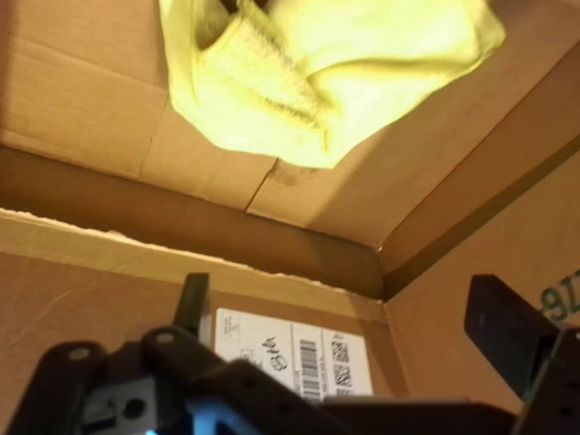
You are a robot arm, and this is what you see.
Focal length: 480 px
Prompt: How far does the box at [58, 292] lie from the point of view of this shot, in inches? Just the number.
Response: 13.5

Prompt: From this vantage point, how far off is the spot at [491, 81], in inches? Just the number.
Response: 16.2

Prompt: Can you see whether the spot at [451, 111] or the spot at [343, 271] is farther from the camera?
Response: spot at [343, 271]

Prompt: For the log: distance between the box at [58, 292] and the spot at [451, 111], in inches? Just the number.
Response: 14.0

